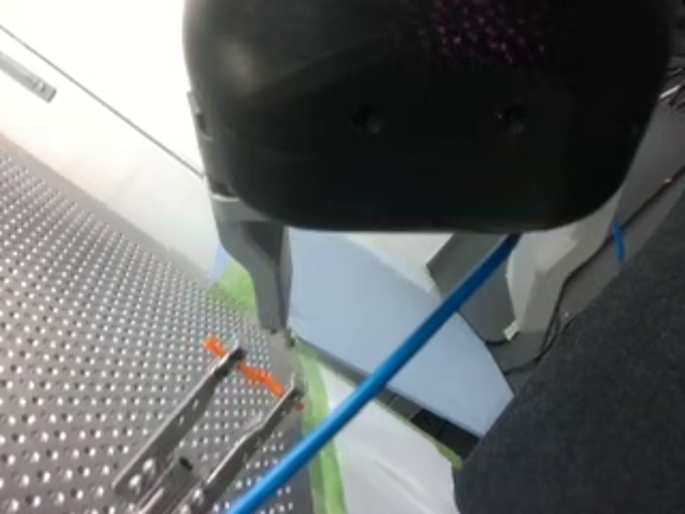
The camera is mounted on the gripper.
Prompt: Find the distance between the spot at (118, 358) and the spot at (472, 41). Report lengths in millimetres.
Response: 487

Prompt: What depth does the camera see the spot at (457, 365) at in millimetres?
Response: 1203

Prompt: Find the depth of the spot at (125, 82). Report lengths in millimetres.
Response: 1207

